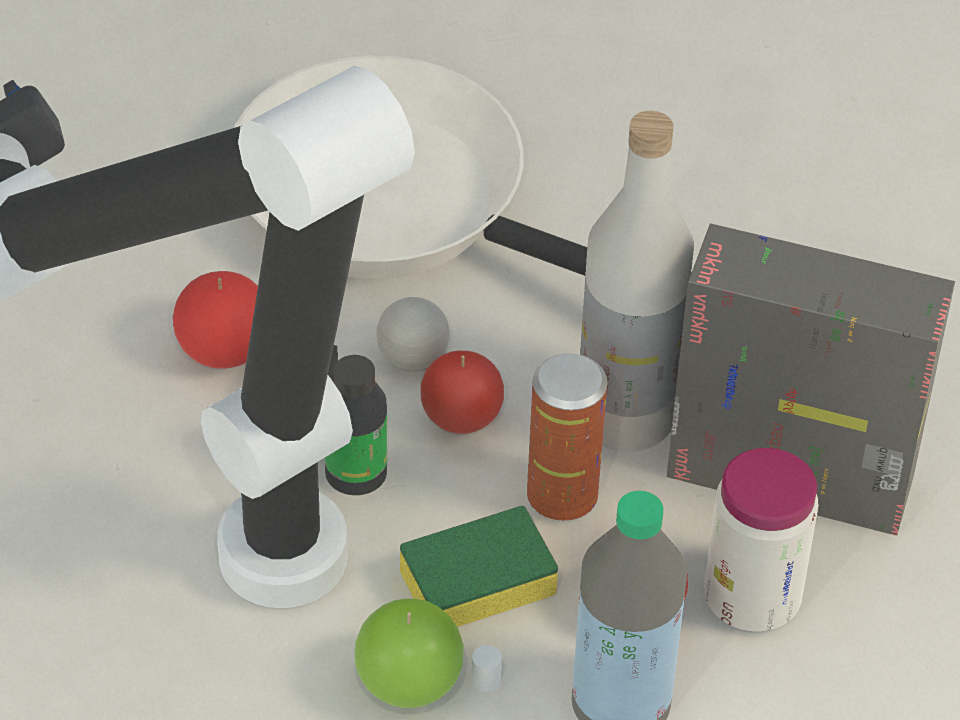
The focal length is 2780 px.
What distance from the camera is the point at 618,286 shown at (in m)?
1.975

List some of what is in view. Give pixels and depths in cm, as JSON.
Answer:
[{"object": "cap", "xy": [486, 668], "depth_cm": 193.3}, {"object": "ball", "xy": [413, 333], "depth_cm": 211.3}]

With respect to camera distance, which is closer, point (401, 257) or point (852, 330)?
point (852, 330)

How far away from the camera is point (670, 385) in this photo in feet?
6.785

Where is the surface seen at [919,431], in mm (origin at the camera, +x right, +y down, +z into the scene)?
(311, 51, 1970)

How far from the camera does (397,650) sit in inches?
74.63

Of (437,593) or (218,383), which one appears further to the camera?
(218,383)

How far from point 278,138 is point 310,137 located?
0.019 metres

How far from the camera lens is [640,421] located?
6.822 feet

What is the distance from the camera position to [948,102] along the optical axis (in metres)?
2.372

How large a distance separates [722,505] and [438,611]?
20.9cm

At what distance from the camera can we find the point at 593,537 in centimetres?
204.8

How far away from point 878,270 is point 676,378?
0.662ft

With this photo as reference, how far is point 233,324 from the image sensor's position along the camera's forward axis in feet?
6.900

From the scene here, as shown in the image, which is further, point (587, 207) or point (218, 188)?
point (587, 207)

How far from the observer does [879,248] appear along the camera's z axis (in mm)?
2253

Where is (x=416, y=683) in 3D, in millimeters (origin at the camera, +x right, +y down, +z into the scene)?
(-43, 221, 1898)

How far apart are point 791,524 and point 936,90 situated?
0.614 meters
